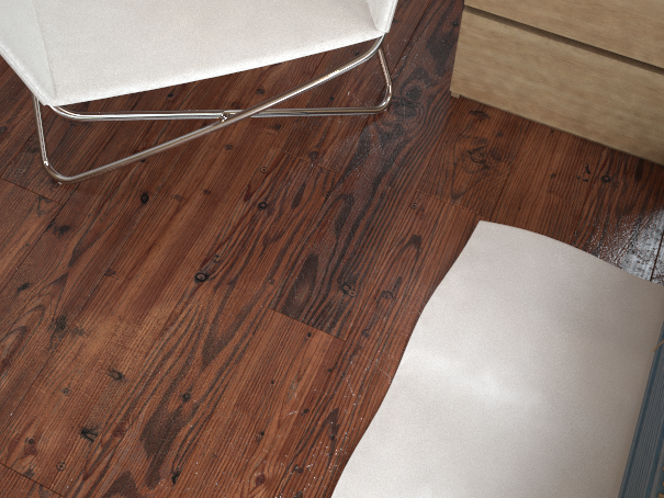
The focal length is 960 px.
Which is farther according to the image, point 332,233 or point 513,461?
point 332,233

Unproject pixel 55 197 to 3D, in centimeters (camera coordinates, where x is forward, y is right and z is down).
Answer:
(164, -47, -9)

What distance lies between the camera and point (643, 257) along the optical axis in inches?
62.9

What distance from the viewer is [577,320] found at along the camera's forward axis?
60.1 inches

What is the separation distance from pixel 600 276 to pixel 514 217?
0.17m

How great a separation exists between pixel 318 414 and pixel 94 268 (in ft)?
1.43

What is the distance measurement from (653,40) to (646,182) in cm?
33

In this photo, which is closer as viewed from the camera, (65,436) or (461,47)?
(65,436)

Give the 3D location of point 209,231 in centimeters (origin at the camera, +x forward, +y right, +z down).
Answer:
(161, -21, -3)

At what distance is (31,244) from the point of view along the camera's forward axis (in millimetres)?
1601

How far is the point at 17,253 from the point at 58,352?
0.64 ft

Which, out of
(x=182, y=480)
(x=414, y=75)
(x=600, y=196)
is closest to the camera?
(x=182, y=480)

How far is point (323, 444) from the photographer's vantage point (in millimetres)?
1452

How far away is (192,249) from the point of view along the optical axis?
1.60m

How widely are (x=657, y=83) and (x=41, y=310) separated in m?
1.03

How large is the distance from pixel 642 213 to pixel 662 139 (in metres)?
0.13

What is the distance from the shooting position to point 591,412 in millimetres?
1456

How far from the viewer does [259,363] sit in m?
1.51

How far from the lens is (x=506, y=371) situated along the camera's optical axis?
1481mm

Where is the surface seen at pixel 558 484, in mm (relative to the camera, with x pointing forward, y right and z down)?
(1424, 316, 323)

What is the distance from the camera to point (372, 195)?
5.41ft

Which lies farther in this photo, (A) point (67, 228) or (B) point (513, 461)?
(A) point (67, 228)

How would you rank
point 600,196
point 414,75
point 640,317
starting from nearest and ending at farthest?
point 640,317 < point 600,196 < point 414,75
